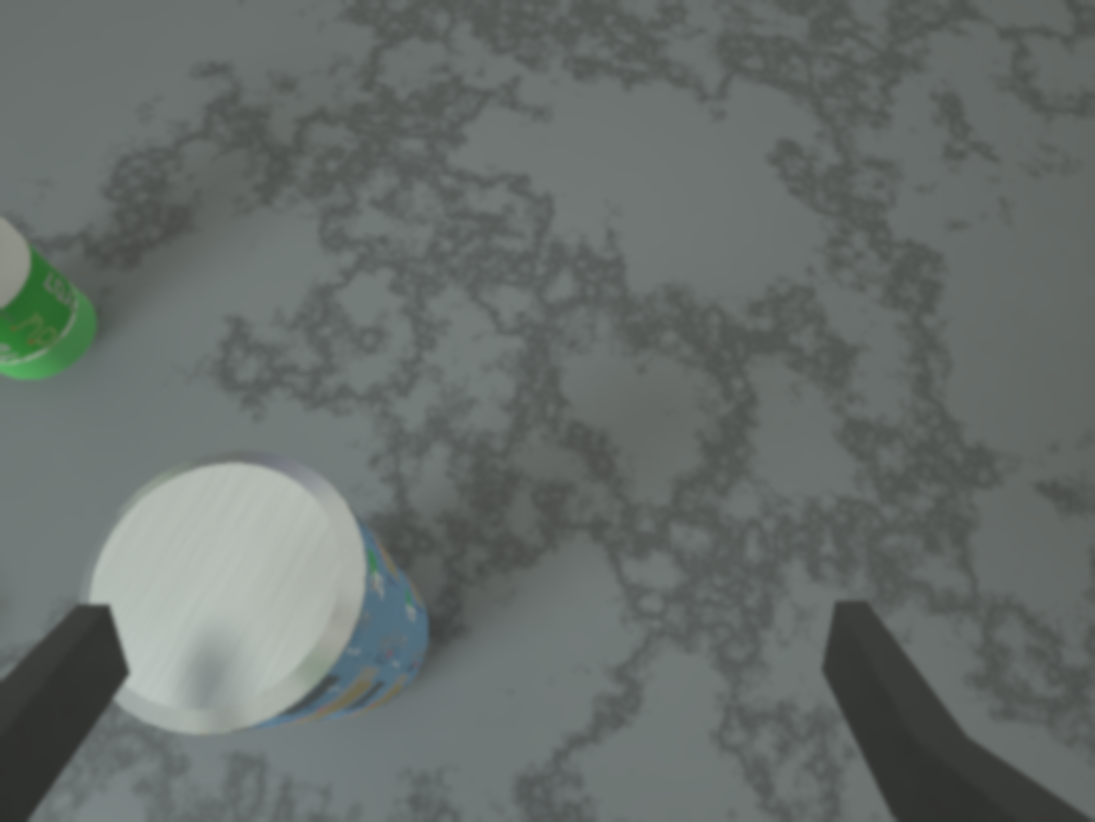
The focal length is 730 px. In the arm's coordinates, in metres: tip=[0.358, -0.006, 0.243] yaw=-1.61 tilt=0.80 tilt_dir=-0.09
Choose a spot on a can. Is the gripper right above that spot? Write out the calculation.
Can: pixel (253, 600)
Where the gripper would land if it went straight down: (492, 671)
Offset right in the picture ≈ -0.041 m
Offset up in the picture ≈ 0.008 m
Picture right, in the arm's axes = (cos(yaw), sin(yaw)) = (cos(-1.61), sin(-1.61)) = (-0.039, -0.999)
Picture up, in the arm's axes = (-sin(yaw), cos(yaw)) = (0.999, -0.039)
Move = offset right × picture right + offset up × picture up = -0.041 × (-0.039, -0.999) + 0.008 × (0.999, -0.039) = (0.010, 0.041) m
Goal = tip + move = (0.358, -0.006) + (0.010, 0.041) = (0.368, 0.035) m
Distance to move = √(0.010² + 0.041²) = 0.042 m
Lined up (within 0.02 m)? 0.042 ≥ 0.02, so no
